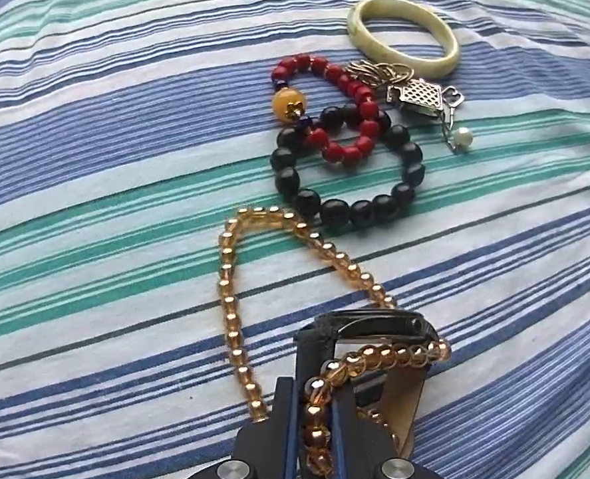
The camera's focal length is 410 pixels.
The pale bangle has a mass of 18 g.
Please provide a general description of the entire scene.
Several pieces of beaded jewellery, a pale bangle and a metal charm with a pearl-like bead lie on a striped cloth. In the foreground, a dark gripper is positioned at a string of shiny golden beads, beside a black object with a tan part.

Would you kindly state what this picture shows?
The picture shows a gripper above a striped cloth on which assorted beaded jewellery and a pale bangle are laid out.

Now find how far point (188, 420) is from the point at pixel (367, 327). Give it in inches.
3.1 inches.

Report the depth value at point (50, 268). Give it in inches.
6.2 inches.

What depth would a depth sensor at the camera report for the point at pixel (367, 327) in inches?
5.0 inches.

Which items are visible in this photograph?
Golden beads, black bead bracelet, red bead bracelet, pale bangle, metal charm, striped cloth, black-and-tan object, gripper

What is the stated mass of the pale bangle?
18 g

